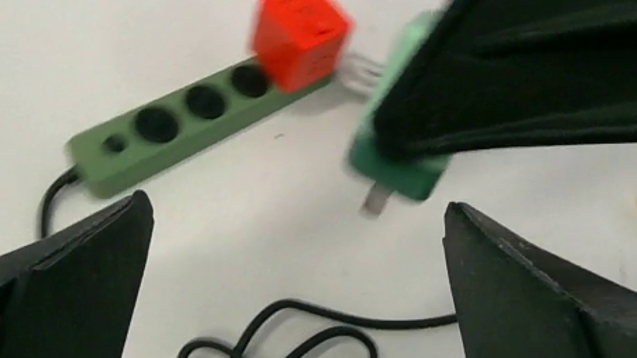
Moving sideways, through which edge could the green power strip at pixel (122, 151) leave the frame after the shorter trip: left or right? Left
When listing objects in order starting from the image's right edge, does the green power strip come before or after the gripper? After
Treated as a south-up map, would the red cube-shaped socket block at pixel (300, 32) lie to the north of the green power strip? No
Which of the green power strip or the red cube-shaped socket block at pixel (300, 32) survives longer if the picture is cropped downward from its top? The green power strip
